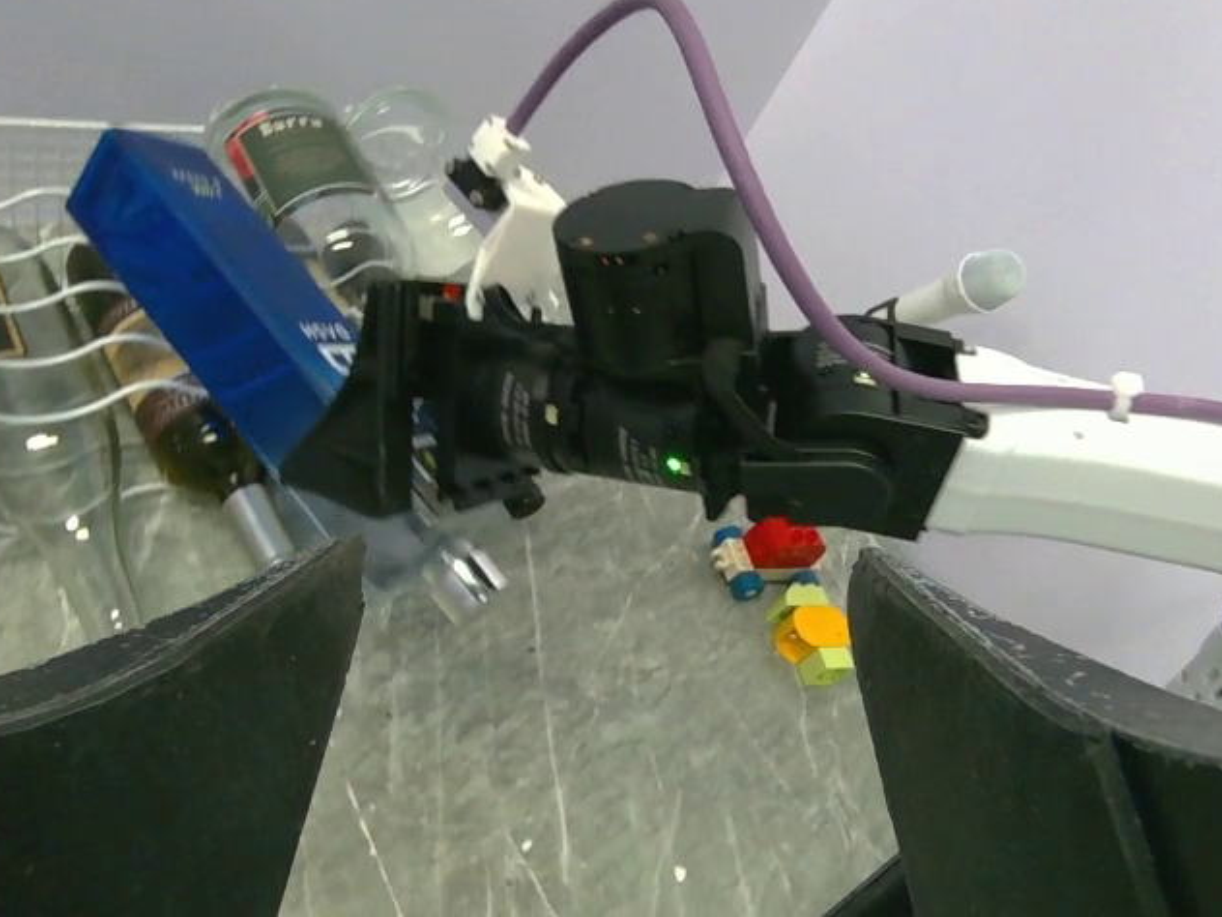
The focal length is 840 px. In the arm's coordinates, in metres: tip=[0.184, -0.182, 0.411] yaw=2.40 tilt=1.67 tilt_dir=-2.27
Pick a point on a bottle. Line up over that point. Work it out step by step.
Bottle: at (39, 453)
Spot straight below the gripper: below the picture
Gap right in the picture ≈ -0.193 m
Gap up in the picture ≈ 0.226 m
Picture right, in the arm's axes = (cos(yaw), sin(yaw)) = (cos(2.40), sin(2.40)) = (-0.737, 0.675)
Picture up, in the arm's axes = (-sin(yaw), cos(yaw)) = (-0.675, -0.737)
Move = gap right * picture right + gap up * picture up = -0.193 * (-0.737, 0.675) + 0.226 * (-0.675, -0.737) = (-0.010, -0.297) m
Goal = tip + move = (0.184, -0.182) + (-0.010, -0.297) = (0.174, -0.479) m
Distance to move = sqrt((-0.010)^2 + (-0.297)^2) = 0.297 m
Lined up already (within 0.02 m)? 0.297 >= 0.02, so no
